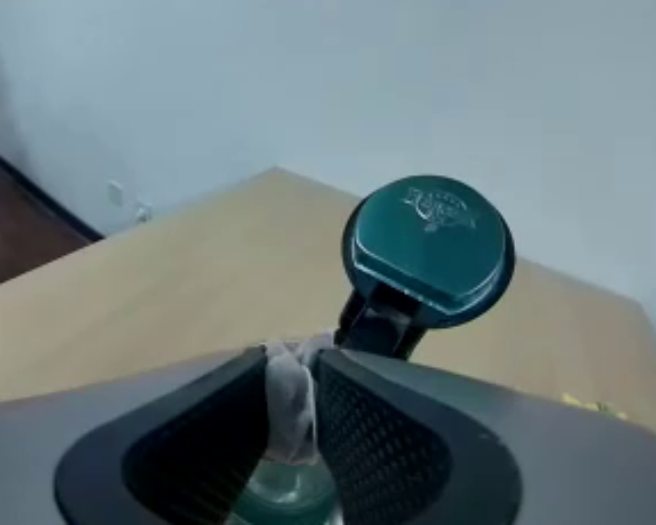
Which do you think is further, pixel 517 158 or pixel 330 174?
pixel 330 174

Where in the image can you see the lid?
(424, 247)

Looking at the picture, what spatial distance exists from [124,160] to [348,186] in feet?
3.073

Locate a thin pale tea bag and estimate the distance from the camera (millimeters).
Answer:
(289, 418), 114 millimeters

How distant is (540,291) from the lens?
0.664 m

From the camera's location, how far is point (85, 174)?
1.339 metres

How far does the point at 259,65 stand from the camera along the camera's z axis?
0.803m

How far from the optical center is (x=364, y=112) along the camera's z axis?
2.513 ft

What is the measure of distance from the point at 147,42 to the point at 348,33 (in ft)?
2.351

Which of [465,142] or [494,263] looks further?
[465,142]

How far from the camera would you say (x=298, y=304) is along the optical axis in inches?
19.43

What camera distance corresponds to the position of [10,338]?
0.304m

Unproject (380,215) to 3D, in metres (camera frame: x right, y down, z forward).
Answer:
(0.028, -0.024, 0.181)

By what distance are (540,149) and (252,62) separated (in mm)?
743

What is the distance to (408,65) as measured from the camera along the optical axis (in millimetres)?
678

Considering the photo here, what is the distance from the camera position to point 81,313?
36.9 cm

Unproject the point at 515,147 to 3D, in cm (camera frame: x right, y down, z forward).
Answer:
(41.0, -23.2, 67.6)

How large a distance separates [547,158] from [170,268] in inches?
29.95
